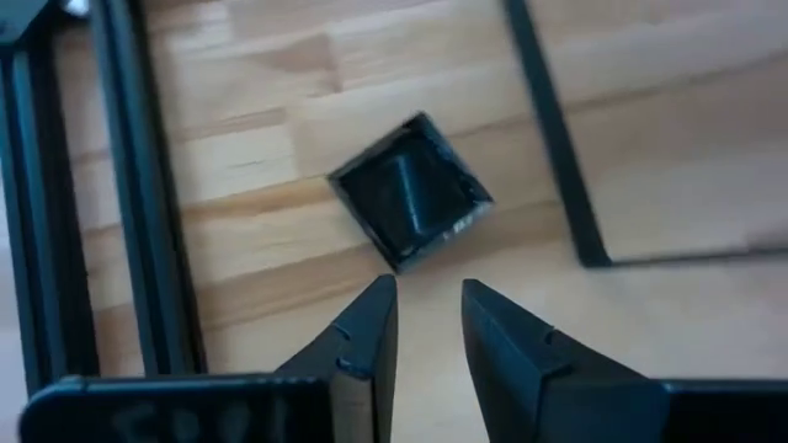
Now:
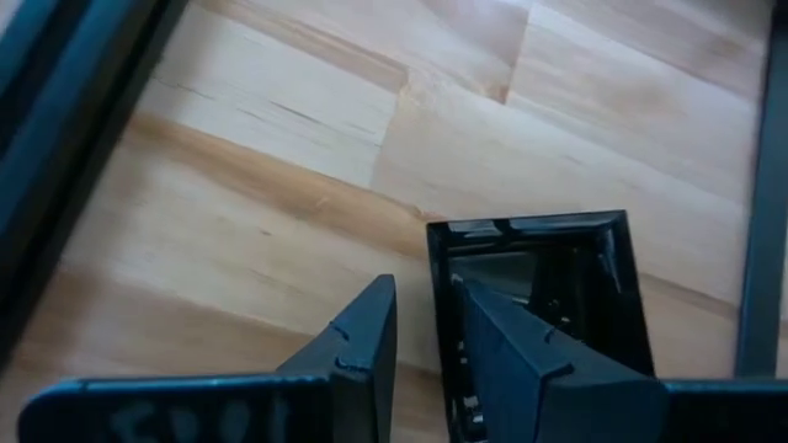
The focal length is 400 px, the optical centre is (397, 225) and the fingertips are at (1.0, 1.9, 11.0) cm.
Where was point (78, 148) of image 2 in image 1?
[171, 236]
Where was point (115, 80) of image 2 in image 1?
[165, 200]
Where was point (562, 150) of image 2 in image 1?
[384, 95]
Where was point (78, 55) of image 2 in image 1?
[147, 199]
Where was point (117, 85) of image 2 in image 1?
[166, 201]
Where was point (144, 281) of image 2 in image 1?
[230, 275]
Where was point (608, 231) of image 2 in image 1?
[421, 125]
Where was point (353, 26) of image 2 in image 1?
[245, 104]
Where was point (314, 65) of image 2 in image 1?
[239, 136]
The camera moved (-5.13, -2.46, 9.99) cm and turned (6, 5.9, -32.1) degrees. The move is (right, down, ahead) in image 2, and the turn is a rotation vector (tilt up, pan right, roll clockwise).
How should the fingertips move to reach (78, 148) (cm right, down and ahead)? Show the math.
Match in image 1: (171, 236)
Lens distortion: small
Without the rotation = (171, 236) rotated by (-6, -5.9, 32.1) degrees = (137, 137)
Disparity in x = 137 - 78 = 59 px
Pixels from centre = 137 - 397 = -260 px
Depth = (focal length * move right - pixels from centre * move ahead) / disparity = (400 * (-5.13) - (-260) * 9.99) / 59 = (-2052 - (-2597.4)) / 59 = 545.4 / 59 = 9.2 cm
Right of the camera ≈ -7.5 cm
Down from the camera ≈ -1.8 cm
Offset = (right, down, depth) - fingertips = (-7.5, -1.8, 9.2) - (1.0, 1.9, 11.0) = (-8.5, -3.7, -1.8) cm
Would the fingertips close on that exact spot? no
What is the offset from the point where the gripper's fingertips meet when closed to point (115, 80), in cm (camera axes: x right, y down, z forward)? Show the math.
Match in image 1: (165, 200)
Lens distortion: small
Without the rotation = (165, 200) rotated by (-6, -5.9, 32.1) degrees = (154, 103)
Disparity in x = 154 - 115 = 39 px
Pixels from centre = 154 - 397 = -243 px
Depth = (focal length * move right - pixels from centre * move ahead) / disparity = (400 * (-5.13) - (-243) * 9.99) / 39 = (-2052 - (-2427.57)) / 39 = 375.57 / 39 = 9.6 cm
Right of the camera = (x - centre x) * depth / focal length = (115 - 397) * 9.6 / 400 = -6.8 cm
Down from the camera = (y - centre y) * depth / focal length = (80 - 225) * 9.6 / 400 = -3.5 cm
Offset = (right, down, depth) - fingertips = (-6.8, -3.5, 9.6) - (1.0, 1.9, 11.0) = (-7.8, -5.4, -1.4) cm
Would the fingertips close on that exact spot? no
